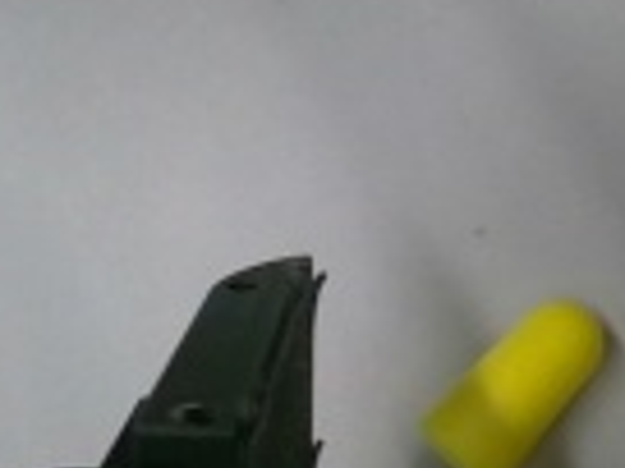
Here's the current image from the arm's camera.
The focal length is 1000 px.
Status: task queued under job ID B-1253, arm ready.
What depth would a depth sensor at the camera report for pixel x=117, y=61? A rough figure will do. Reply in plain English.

It's about 16 cm away.

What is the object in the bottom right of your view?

It is a small yellow cylinder with a rounded end, which looks like a foam earplug.

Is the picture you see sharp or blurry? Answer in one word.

Blurry.

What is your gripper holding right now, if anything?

My gripper doesn't appear to be holding anything.

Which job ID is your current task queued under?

The task is queued under job ID B-1253.

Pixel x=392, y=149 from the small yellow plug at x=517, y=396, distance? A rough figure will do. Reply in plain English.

About 4 cm, straight-line.

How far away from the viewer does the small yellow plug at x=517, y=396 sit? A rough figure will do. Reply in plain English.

About 12 cm.

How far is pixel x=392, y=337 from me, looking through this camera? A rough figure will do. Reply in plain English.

About 13 cm from the camera.

